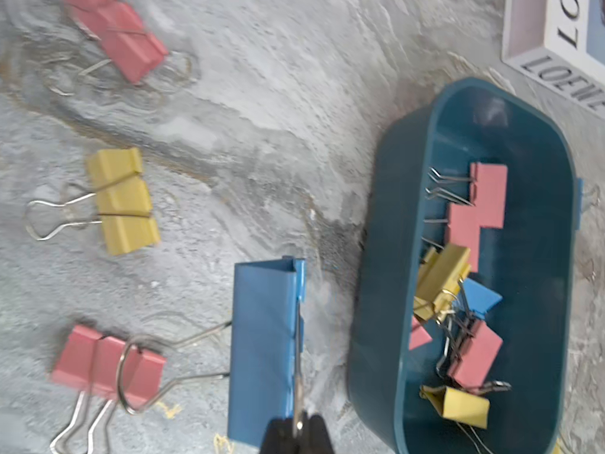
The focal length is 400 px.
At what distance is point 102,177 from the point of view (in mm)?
194

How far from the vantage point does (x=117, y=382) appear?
0.654ft

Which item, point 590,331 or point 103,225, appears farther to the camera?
point 590,331

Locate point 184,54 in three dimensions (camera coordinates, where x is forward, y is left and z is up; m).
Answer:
(0.231, 0.071, 0.097)

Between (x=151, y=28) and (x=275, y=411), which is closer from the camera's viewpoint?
(x=275, y=411)

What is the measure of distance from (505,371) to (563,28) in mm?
284

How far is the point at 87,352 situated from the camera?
0.651 feet

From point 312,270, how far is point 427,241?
10.5 centimetres

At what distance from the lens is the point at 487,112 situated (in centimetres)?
28.8

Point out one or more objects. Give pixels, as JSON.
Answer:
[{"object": "blue clip", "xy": [265, 352]}]

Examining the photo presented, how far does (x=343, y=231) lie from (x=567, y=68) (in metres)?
0.270

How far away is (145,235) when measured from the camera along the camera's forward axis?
211 mm

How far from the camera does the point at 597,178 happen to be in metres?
0.455

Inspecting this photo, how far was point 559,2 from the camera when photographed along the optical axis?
347mm

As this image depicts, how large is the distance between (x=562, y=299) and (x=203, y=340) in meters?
0.263

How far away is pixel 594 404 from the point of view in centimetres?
44.8

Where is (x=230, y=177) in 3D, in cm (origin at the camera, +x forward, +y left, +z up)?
(24.5, 4.5, 2.9)

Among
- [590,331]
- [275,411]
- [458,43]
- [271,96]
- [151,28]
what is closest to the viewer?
[275,411]
